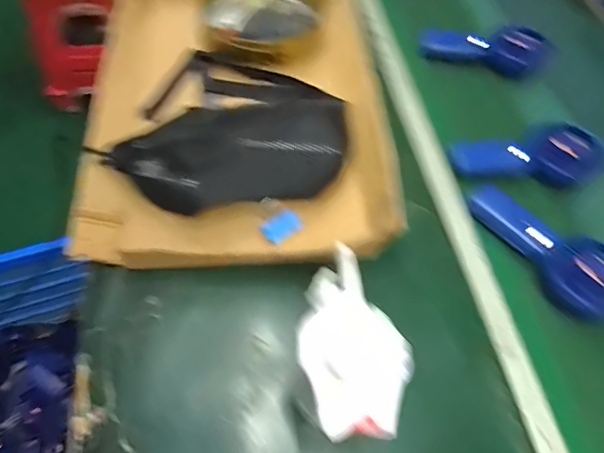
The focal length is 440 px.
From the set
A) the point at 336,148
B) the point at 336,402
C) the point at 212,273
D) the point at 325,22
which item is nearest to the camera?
the point at 336,402

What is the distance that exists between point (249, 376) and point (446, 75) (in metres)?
0.549

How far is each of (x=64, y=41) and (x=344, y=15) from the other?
96.5cm

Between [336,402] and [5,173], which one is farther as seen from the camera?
[5,173]

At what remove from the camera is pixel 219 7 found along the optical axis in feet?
2.154

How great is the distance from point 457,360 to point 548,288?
0.457 feet

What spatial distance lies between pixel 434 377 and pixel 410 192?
0.206 m

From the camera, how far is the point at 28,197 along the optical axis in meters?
1.780

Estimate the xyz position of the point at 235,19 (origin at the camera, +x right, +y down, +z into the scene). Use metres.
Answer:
(-0.105, -0.325, 0.657)

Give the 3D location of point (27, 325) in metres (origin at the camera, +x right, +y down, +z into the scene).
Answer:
(-0.638, 0.230, 0.974)

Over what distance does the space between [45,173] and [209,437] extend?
1.746 m

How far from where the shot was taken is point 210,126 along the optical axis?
47.1cm

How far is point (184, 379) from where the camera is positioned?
16.07 inches

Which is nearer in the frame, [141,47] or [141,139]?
[141,139]

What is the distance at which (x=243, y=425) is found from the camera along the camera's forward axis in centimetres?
41.6

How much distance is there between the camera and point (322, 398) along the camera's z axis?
303 mm

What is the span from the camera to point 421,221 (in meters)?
0.525

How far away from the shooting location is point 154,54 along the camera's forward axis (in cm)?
58.8

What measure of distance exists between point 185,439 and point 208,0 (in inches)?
24.05

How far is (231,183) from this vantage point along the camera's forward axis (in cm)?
47.6

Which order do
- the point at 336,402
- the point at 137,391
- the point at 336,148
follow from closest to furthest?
the point at 336,402, the point at 137,391, the point at 336,148

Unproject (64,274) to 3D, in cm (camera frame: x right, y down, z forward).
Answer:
(-49.7, 10.1, 87.6)

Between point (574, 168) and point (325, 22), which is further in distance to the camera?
point (325, 22)
